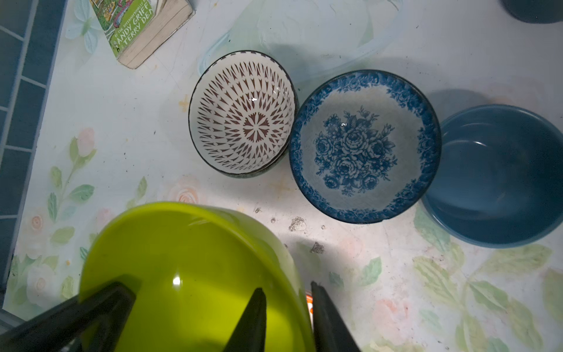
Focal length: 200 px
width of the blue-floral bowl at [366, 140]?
12.0 centimeters
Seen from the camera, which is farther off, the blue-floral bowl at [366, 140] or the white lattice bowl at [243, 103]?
The white lattice bowl
